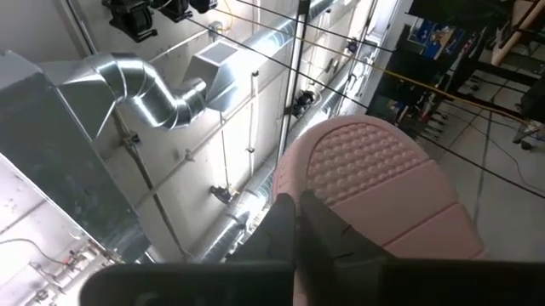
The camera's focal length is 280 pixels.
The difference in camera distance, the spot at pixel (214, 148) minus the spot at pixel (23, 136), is 2.4 m.
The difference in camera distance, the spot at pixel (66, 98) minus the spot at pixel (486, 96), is -1.8 m.
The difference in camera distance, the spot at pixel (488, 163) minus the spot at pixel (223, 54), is 0.8 m.
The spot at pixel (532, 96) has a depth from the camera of 1.7 m.
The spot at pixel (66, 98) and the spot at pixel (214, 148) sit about 2.3 m from each other.
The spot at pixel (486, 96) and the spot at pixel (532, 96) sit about 1.7 m from each other.
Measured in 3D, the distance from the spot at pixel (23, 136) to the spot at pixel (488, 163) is 4.2 m.
